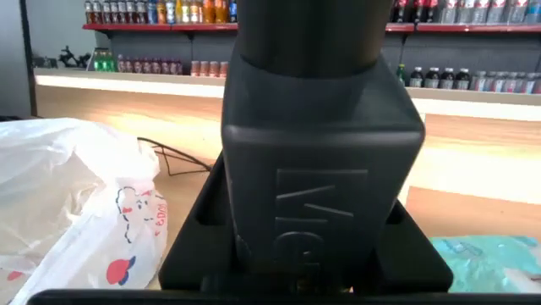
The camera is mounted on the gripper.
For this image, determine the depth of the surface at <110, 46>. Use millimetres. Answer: 1979
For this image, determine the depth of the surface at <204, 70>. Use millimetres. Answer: 1807
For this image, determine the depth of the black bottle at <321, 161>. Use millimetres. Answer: 50
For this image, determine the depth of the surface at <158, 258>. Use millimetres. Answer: 299
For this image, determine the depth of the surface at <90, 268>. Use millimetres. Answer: 240
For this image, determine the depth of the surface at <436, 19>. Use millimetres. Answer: 1473
